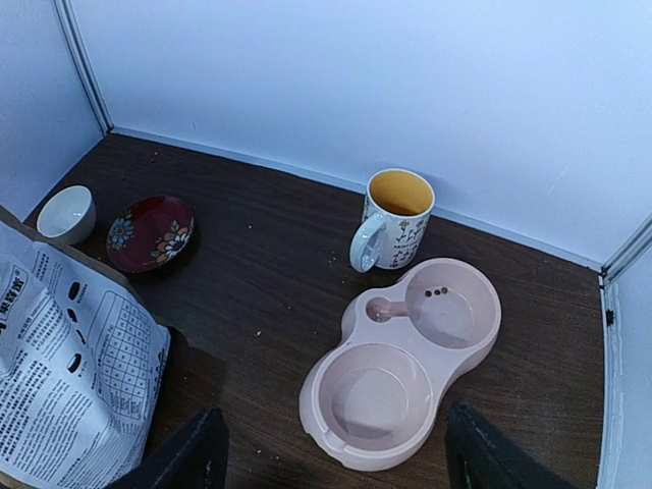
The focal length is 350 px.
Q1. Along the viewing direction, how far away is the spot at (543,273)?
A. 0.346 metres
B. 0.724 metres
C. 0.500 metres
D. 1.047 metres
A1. C

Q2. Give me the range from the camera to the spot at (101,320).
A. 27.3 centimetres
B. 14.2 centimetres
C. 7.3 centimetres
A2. A

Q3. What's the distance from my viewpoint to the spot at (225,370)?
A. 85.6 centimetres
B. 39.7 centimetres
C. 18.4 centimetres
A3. B

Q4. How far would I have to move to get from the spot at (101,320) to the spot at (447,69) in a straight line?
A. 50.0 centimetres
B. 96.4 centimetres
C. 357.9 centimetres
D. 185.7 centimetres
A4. A

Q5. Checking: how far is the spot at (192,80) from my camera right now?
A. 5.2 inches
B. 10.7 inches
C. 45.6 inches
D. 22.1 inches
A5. D

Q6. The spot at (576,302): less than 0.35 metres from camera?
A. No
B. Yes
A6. A

